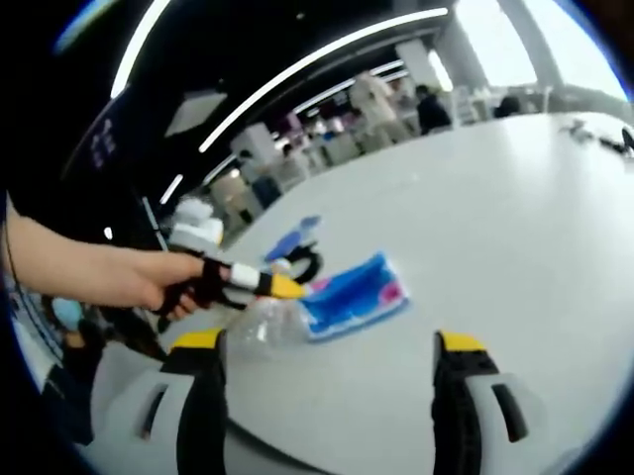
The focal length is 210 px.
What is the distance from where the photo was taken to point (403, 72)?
383.2 centimetres

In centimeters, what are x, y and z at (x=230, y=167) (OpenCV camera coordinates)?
(-250.7, -189.1, 477.7)

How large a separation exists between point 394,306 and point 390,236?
0.520 ft

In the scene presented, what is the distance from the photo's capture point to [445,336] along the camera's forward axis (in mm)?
90

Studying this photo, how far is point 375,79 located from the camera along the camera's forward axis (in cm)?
203.7

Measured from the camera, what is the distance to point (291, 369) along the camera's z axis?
0.717 ft

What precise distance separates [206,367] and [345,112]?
12.104 ft

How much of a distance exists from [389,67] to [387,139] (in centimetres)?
334.0

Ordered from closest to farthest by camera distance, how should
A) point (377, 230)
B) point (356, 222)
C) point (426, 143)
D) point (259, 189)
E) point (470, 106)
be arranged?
1. point (377, 230)
2. point (356, 222)
3. point (426, 143)
4. point (470, 106)
5. point (259, 189)

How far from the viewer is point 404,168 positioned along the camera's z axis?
616mm

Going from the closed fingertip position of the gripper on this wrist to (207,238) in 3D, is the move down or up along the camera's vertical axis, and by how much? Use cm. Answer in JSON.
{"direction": "up", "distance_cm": 5.8}

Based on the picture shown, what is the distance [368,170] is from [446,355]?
2.587 ft

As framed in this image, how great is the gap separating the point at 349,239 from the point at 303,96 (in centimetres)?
578.5

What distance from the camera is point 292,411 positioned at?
168 millimetres

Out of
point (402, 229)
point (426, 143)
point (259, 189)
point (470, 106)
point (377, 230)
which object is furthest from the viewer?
point (259, 189)

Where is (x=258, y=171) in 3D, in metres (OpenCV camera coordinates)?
(-1.260, -1.256, 3.518)

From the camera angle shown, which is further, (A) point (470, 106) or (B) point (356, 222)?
(A) point (470, 106)

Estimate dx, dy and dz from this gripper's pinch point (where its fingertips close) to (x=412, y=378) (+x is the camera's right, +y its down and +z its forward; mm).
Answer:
(66, 70, 23)

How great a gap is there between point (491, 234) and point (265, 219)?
34.28 inches

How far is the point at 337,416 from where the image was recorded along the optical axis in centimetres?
14.8

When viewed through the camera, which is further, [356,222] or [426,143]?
[426,143]

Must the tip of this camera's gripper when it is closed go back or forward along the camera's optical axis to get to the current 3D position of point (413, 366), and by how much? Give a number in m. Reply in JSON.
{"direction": "forward", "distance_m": 0.033}

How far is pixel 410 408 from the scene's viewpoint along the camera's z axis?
126mm

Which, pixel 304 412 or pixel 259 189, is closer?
pixel 304 412

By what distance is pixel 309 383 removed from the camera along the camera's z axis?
0.632 ft

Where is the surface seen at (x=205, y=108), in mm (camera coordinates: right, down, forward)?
(-2025, -2203, 2536)

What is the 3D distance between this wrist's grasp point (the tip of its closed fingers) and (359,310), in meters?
0.12
